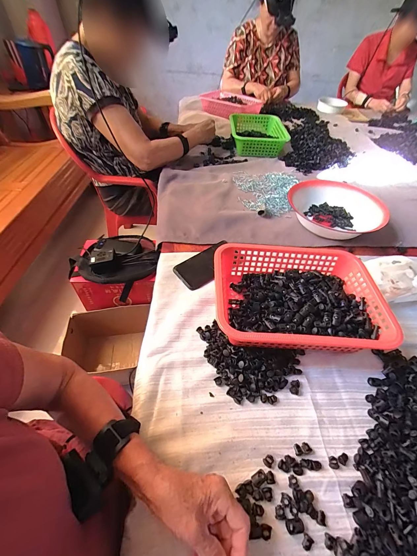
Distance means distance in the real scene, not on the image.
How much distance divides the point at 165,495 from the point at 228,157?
0.96 metres

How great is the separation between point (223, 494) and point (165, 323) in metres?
0.27

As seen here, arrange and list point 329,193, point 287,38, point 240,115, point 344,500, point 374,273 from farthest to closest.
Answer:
point 287,38, point 240,115, point 329,193, point 374,273, point 344,500

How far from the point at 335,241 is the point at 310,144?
53.1 cm

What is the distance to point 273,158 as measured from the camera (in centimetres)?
92.6

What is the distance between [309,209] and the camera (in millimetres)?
736

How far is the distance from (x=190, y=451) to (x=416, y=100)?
272.1cm

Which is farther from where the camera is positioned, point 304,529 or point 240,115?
point 240,115

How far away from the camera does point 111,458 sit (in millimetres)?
294

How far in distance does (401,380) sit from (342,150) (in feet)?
2.91

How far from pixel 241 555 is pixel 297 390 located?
0.21 metres

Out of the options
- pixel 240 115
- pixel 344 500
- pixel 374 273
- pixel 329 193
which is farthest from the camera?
pixel 240 115

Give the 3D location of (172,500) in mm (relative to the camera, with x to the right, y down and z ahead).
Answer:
(-37, 225, 251)

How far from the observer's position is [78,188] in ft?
3.60

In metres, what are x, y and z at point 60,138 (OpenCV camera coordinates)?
(-0.444, -0.421, 0.744)

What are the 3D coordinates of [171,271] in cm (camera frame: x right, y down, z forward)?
(-8.2, -1.4, 54.9)

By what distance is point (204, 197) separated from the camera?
73.8cm

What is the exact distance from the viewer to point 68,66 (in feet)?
2.07

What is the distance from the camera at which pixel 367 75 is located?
4.881 feet

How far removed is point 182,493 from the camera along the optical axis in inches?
10.20

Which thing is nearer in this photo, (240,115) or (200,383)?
(200,383)

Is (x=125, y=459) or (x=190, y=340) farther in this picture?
(x=190, y=340)

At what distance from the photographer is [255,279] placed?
0.51 metres
